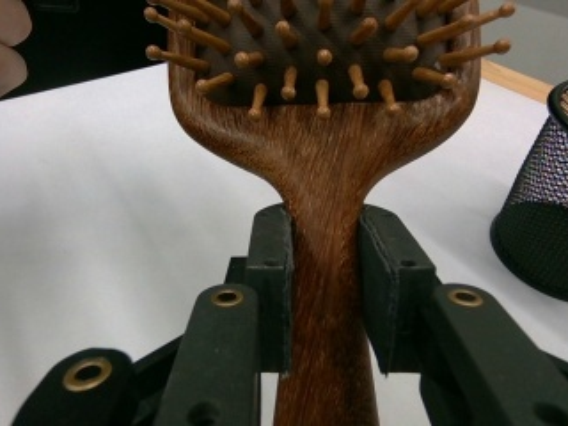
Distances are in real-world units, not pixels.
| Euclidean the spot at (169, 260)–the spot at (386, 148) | 19.2cm. |
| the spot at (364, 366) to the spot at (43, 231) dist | 25.9cm. |
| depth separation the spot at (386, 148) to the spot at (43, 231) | 17.9cm. |
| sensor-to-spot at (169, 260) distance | 24.7cm. |
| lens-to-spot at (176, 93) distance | 8.7cm. |
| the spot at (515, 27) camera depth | 130.0cm. |
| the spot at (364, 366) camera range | 8.3cm. |
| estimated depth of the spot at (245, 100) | 8.5cm. |
